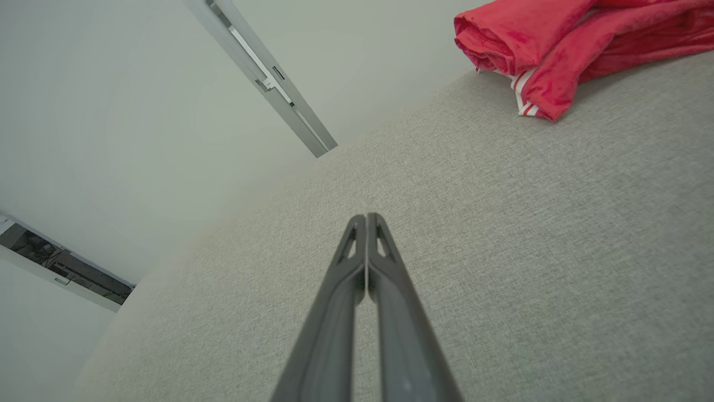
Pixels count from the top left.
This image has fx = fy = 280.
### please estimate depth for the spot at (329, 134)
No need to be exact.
~79 cm

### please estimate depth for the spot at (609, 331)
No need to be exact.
~13 cm

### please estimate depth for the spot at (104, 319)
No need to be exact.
~87 cm

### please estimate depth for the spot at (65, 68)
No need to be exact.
~65 cm

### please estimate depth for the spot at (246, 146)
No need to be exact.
~80 cm

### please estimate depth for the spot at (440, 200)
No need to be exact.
~24 cm

